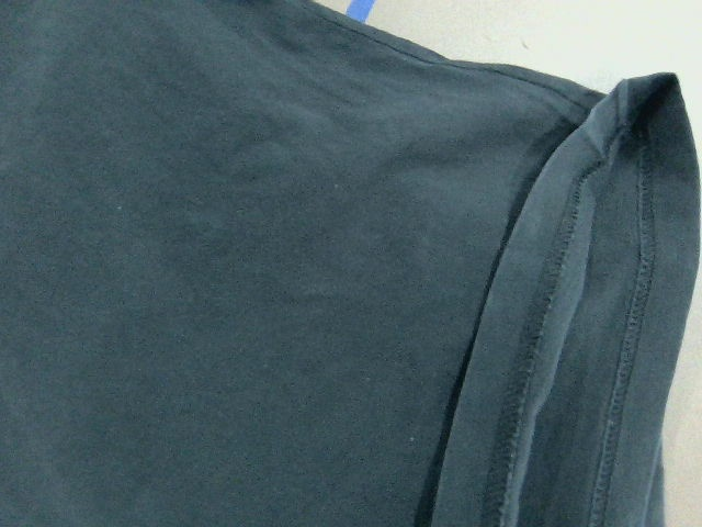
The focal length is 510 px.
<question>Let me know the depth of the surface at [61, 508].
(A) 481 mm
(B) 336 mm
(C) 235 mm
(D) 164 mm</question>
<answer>(D)</answer>
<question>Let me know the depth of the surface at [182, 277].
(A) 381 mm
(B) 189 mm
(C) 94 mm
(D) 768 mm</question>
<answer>(B)</answer>
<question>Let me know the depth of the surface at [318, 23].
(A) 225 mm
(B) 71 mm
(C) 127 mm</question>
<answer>(A)</answer>
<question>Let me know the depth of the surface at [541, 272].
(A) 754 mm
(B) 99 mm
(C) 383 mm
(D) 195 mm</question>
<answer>(D)</answer>
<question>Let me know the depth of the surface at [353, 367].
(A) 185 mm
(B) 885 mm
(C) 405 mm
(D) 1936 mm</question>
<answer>(A)</answer>
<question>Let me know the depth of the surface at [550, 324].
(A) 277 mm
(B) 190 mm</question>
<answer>(B)</answer>
